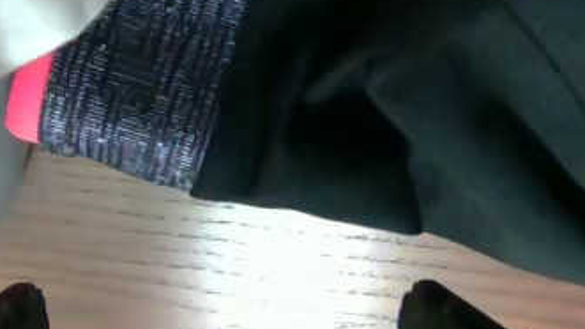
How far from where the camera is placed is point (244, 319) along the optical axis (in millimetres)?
224

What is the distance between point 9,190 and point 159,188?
0.158 ft

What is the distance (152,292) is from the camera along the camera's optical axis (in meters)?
0.215

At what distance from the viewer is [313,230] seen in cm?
20.4

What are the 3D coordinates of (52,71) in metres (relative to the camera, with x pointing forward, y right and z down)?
(0.126, -0.056, -0.021)

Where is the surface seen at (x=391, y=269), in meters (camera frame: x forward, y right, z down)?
(0.215, 0.034, 0.037)

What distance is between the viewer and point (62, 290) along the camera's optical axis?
213 millimetres

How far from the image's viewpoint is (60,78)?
5.00 inches

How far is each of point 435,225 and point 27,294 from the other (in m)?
0.143

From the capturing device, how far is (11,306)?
81 millimetres

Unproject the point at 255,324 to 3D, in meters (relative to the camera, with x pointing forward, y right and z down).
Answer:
(0.226, -0.015, 0.061)

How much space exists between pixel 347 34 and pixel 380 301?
0.105 m

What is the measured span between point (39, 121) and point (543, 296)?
18.6 centimetres

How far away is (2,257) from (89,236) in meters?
0.035

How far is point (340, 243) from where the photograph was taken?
20.8 cm

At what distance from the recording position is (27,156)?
184 mm

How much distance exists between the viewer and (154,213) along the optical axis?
0.197 m
